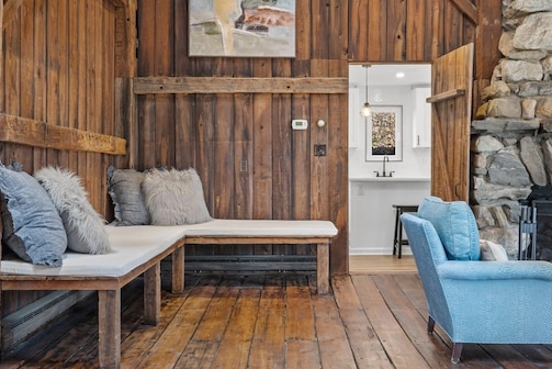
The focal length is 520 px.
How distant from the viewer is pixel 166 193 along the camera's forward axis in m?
4.34

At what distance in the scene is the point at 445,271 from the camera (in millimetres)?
2623

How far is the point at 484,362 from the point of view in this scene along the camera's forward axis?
2.68 metres

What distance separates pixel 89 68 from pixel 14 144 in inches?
49.7

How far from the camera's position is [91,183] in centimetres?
414

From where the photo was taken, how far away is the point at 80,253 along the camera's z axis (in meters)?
2.81

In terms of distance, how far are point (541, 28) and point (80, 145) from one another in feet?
12.4

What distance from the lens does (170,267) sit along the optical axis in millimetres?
4803

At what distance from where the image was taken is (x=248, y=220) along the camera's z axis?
4830mm

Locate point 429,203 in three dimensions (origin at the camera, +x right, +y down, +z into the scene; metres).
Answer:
(0.92, 0.11, 3.04)

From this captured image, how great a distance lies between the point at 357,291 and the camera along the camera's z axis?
426 centimetres

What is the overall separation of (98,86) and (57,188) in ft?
5.54

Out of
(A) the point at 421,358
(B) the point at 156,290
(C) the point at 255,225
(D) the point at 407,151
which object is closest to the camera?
(A) the point at 421,358

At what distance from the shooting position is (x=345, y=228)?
4867 millimetres

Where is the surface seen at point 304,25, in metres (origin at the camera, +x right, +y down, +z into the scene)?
(0.27, -1.48, 4.75)

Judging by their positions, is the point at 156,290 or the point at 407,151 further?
the point at 407,151

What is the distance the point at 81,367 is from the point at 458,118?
3.36 metres

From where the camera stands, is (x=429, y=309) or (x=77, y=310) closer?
(x=429, y=309)

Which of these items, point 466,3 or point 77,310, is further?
point 466,3

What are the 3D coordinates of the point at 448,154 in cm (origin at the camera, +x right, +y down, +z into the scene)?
(154, -27, 455)

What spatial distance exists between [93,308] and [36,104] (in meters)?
1.50

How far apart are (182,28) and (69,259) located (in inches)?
111

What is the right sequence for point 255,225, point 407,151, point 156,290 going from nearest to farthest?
1. point 156,290
2. point 255,225
3. point 407,151
